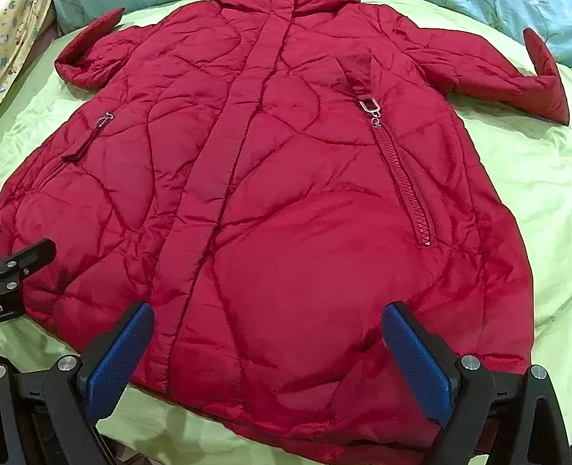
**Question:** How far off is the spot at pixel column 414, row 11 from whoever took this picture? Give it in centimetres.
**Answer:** Depth: 38.7 centimetres.

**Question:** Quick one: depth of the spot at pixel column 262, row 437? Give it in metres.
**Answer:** The depth is 0.133 metres.

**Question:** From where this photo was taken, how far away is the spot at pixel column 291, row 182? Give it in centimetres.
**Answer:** The camera is 19.3 centimetres from the spot at pixel column 291, row 182.

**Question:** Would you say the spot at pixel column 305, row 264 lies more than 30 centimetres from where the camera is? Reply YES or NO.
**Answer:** NO

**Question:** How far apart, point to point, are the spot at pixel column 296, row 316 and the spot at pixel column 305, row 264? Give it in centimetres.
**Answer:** I'd say 2.8 centimetres.

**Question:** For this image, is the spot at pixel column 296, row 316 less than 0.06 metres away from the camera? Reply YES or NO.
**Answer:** NO

